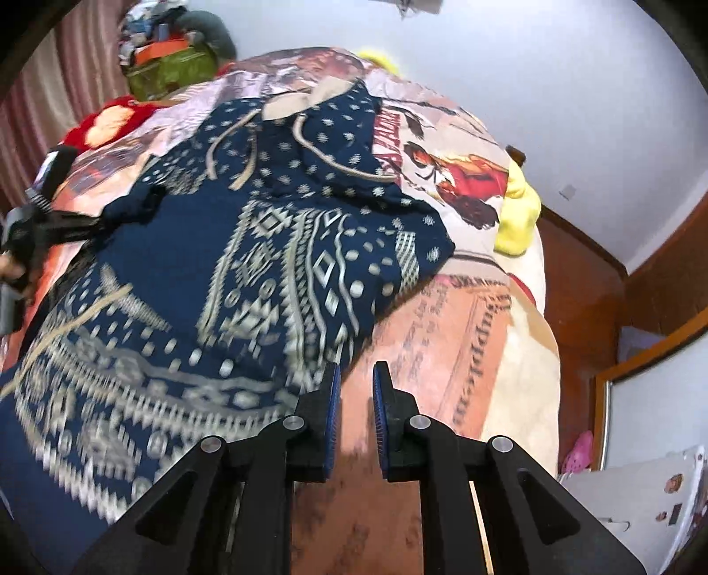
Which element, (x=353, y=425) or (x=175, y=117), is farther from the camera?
(x=175, y=117)

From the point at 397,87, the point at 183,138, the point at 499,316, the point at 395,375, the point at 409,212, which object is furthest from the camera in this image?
the point at 397,87

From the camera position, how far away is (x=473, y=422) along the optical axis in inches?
6.07

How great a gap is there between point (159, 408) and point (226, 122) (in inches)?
13.44

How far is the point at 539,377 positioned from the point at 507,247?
21.5cm

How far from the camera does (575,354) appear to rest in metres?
0.90

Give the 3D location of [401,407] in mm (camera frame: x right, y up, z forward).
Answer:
(16, -38, 90)

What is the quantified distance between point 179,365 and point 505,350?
239 mm

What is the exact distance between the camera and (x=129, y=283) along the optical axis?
19.3 cm

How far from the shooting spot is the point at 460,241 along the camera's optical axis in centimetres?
23.3

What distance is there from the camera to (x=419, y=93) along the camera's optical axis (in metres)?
0.48

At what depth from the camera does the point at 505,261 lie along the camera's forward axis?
348 millimetres

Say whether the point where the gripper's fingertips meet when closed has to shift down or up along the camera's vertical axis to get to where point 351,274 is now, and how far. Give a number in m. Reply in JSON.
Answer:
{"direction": "up", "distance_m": 0.052}

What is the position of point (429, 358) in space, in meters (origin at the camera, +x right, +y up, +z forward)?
(0.050, -0.041, 0.178)

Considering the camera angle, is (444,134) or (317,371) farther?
(444,134)

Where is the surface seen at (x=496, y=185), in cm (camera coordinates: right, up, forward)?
(20.3, 16.5, 33.4)

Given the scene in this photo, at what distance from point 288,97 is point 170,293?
33.1cm

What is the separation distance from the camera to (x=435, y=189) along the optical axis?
0.30 metres

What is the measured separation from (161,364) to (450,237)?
257mm

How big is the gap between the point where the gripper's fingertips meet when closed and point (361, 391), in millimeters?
43

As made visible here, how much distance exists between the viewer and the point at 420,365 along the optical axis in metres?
0.17

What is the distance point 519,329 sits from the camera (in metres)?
0.20

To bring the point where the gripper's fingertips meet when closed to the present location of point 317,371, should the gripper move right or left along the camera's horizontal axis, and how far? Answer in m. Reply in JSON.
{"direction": "left", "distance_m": 0.024}

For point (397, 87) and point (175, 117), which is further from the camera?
point (397, 87)

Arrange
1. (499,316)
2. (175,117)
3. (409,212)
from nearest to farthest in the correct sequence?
1. (499,316)
2. (409,212)
3. (175,117)

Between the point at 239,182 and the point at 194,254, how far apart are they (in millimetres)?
99

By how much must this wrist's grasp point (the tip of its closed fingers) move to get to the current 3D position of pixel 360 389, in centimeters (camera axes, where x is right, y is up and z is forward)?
(0.2, -2.1, 3.8)
